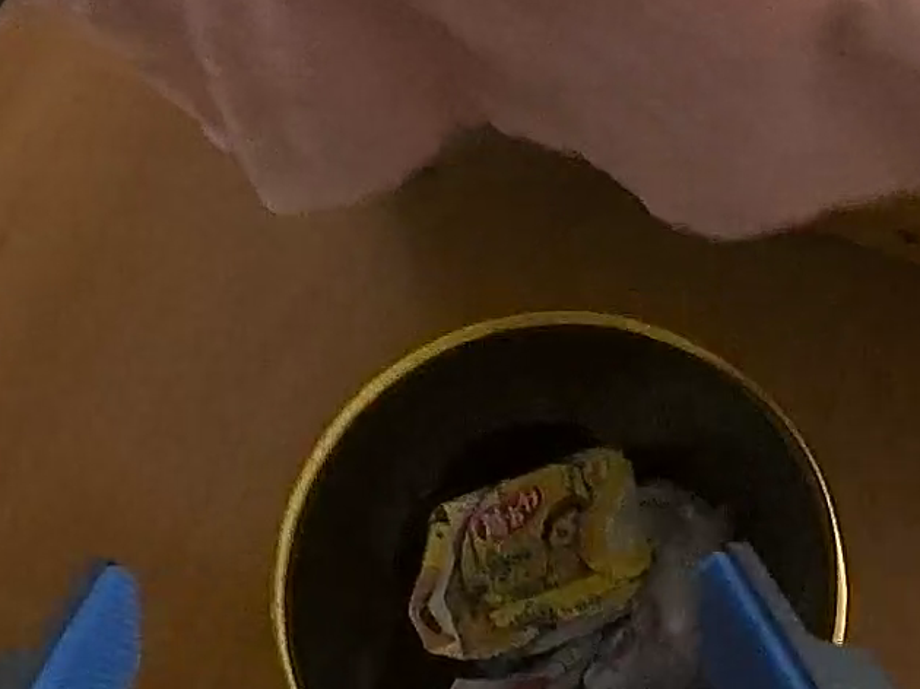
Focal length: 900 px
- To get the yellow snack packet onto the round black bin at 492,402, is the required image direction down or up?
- Up.
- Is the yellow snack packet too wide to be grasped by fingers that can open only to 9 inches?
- No.
